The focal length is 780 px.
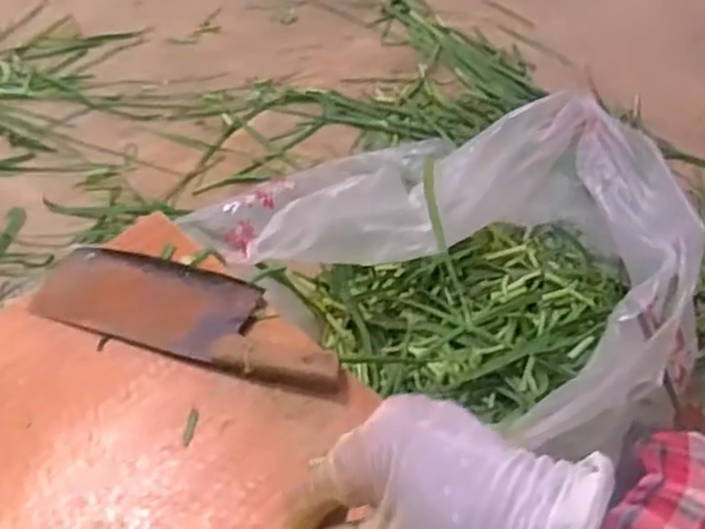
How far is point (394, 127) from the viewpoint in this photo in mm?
1285

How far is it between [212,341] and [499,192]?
363 mm

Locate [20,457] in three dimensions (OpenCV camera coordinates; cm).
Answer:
(-25.0, 14.5, 60.5)

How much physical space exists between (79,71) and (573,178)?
87.9cm

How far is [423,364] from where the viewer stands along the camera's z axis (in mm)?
888

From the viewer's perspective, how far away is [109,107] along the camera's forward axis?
1.302 metres

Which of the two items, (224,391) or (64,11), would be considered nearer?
(224,391)

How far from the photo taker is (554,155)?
2.894ft

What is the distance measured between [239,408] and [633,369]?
34.9 cm

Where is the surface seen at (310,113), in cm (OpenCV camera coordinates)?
(-6.9, -25.1, 130.7)

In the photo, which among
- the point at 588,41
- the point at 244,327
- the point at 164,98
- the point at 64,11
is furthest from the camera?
the point at 588,41

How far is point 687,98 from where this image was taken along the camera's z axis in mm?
1604

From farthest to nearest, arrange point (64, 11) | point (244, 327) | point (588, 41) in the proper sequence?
point (588, 41) > point (64, 11) > point (244, 327)

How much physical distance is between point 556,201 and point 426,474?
670mm

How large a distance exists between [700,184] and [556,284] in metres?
0.466

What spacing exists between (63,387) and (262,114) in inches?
29.63

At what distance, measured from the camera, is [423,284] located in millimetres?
982

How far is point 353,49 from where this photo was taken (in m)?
1.424

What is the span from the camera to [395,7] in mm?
1500

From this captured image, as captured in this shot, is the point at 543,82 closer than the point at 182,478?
No

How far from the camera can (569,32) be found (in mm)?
1934

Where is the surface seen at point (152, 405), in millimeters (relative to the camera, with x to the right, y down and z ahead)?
(-160, 113, 635)

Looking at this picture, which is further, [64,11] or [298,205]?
[64,11]
